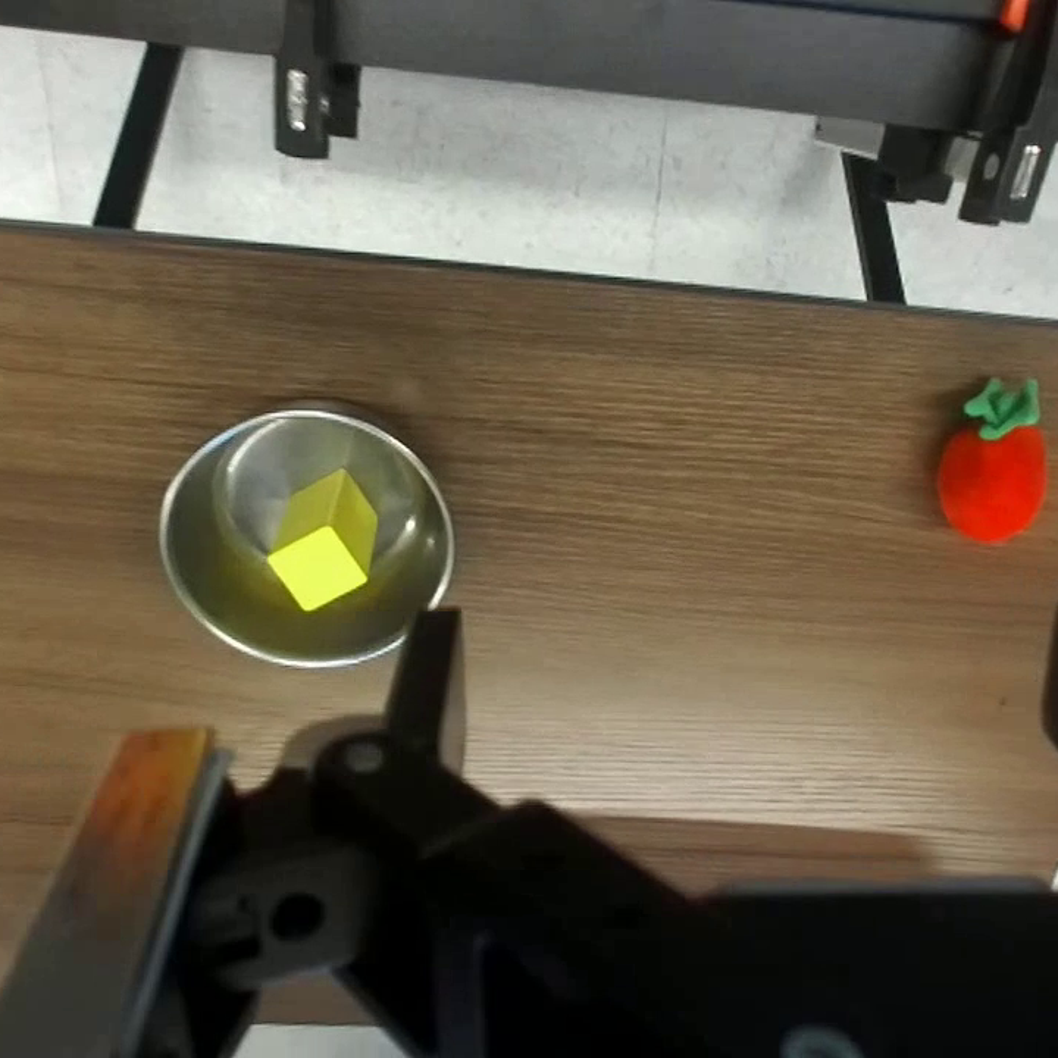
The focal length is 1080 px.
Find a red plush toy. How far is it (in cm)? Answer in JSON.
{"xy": [992, 482], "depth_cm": 49.5}
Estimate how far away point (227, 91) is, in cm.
107.4
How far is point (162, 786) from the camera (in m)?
0.105
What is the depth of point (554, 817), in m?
0.098
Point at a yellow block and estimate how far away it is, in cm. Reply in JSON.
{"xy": [325, 541], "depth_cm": 44.9}
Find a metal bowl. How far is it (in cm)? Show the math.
Location: (306, 648)
Edge pixels: (217, 637), (396, 440)
Size in pixels = √((396 - 217)² + (637 - 440)²) = 266 px
Physical size ≈ 12.1 cm
Depth = focal length · physical size / size in pixels = 1080 · 12.1 / 266 = 49.1 cm
